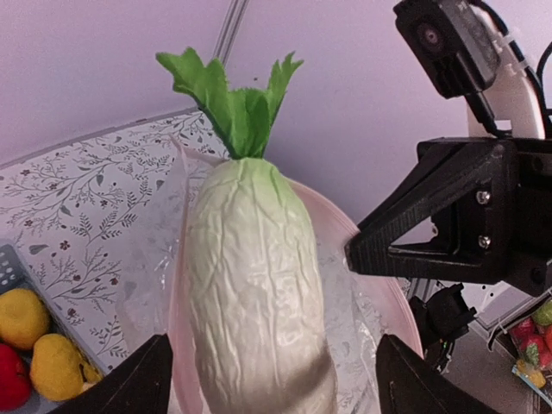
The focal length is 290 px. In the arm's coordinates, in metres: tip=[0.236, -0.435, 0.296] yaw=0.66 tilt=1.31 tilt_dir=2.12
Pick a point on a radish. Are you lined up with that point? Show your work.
Radish: pixel (260, 285)
Spot straight below the gripper: (274, 351)
Error right in the image ≈ -0.013 m
Error up in the image ≈ 0.013 m
Image right, in the arm's axes = (cos(yaw), sin(yaw)) = (cos(0.66), sin(0.66)) = (0.790, 0.613)
Image up, in the arm's axes = (-sin(yaw), cos(yaw)) = (-0.613, 0.790)
Move = error right × image right + error up × image up = -0.013 × (0.790, 0.613) + 0.013 × (-0.613, 0.790) = (-0.018, 0.002) m
Goal = tip + move = (0.236, -0.435) + (-0.018, 0.002) = (0.218, -0.433) m
Length of the move = √((-0.018)² + 0.002²) = 0.018 m
Lined up (within 0.02 m)? 0.018 < 0.02, so yes
